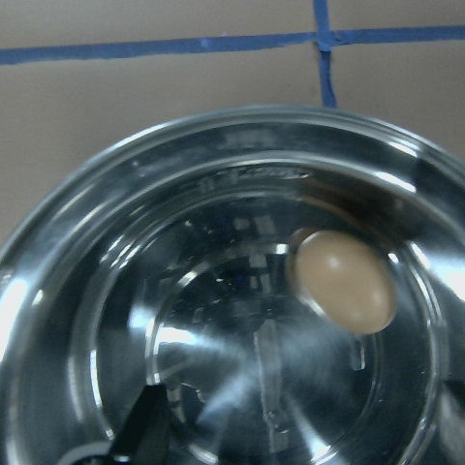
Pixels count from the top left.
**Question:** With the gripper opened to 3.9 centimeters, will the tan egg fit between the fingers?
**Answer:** No.

